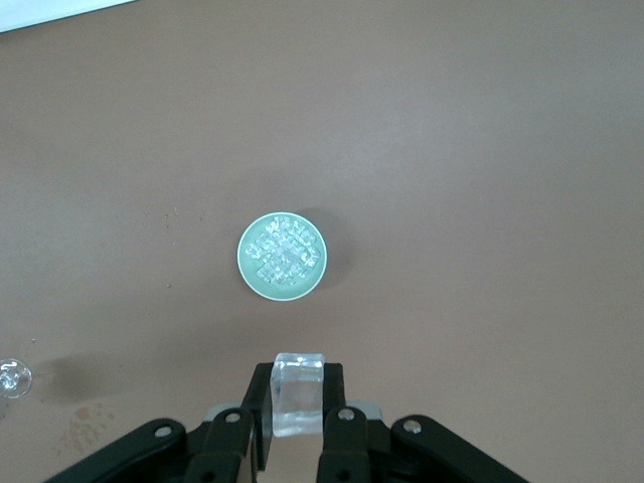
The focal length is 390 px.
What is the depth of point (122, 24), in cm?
59.7
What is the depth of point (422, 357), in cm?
65.1
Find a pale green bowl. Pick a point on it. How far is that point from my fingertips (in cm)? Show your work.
Where the fingertips would meet: pixel (298, 384), depth: about 16.4 cm
Pale green bowl: pixel (248, 264), depth: about 60.1 cm
Forward = object depth - fingertip depth = 60.1 - 16.4 = 43.7 cm
Right of the fingertips: about -10.7 cm
Down from the fingertips: about -2.7 cm
Straight-line distance = sqrt(forward^2 + right^2 + down^2) = sqrt(43.7^2 + (-10.7)^2 + (-2.7)^2) = 45.1 cm
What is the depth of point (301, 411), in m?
0.145
